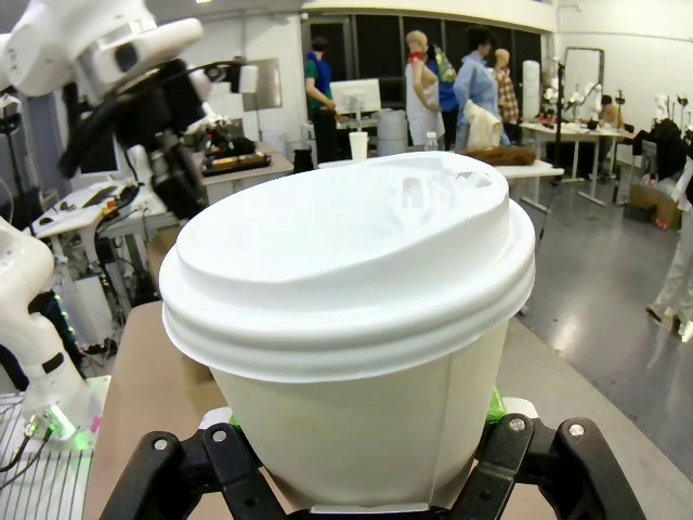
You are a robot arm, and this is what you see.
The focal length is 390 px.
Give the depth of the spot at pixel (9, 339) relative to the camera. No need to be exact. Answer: about 0.5 m
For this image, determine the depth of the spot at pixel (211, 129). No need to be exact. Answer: about 2.0 m
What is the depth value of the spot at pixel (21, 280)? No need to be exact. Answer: about 0.5 m
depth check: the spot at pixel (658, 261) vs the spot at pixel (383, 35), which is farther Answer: the spot at pixel (383, 35)
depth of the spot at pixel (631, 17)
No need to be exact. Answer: about 3.8 m
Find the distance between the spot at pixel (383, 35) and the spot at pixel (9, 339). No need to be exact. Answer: about 6.6 m
